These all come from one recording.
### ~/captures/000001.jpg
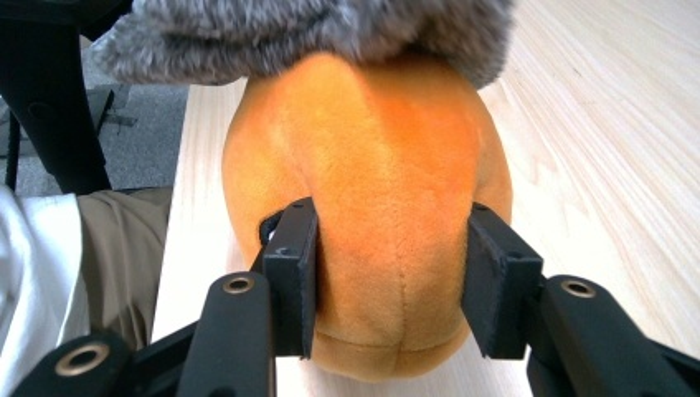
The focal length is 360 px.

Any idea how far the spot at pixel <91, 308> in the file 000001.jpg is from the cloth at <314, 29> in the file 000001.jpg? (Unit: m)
0.273 m.

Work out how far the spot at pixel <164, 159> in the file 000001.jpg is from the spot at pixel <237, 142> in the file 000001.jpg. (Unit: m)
1.135 m.

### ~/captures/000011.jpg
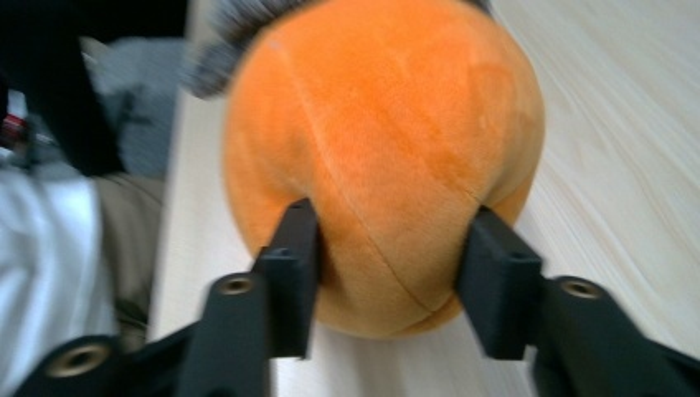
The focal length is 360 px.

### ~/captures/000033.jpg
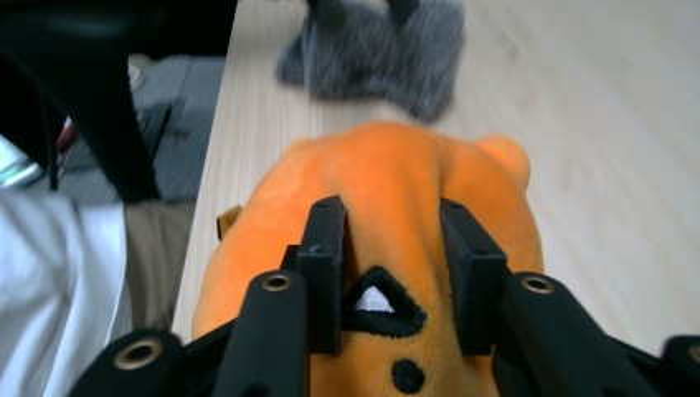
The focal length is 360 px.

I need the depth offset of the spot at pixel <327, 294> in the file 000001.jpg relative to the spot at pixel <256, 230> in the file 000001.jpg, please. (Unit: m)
-0.020 m.

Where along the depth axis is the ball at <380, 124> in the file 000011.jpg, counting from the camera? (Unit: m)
0.082 m.

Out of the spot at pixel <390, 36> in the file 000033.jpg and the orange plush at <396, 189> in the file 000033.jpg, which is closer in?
The orange plush at <396, 189> in the file 000033.jpg.

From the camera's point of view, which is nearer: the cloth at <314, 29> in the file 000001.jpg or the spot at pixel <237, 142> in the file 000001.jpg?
The cloth at <314, 29> in the file 000001.jpg.

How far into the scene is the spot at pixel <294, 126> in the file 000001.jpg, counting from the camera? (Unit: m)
0.092 m.

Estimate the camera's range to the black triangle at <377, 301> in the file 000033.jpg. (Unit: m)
0.077 m.

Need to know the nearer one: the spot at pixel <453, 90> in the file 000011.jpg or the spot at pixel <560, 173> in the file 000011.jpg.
The spot at pixel <453, 90> in the file 000011.jpg.

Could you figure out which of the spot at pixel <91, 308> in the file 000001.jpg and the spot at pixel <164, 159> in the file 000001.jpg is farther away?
The spot at pixel <164, 159> in the file 000001.jpg.

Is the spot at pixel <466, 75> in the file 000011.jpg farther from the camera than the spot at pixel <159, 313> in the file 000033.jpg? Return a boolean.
False

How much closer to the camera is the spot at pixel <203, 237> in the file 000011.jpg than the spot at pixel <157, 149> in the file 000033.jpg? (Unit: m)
1.056 m.

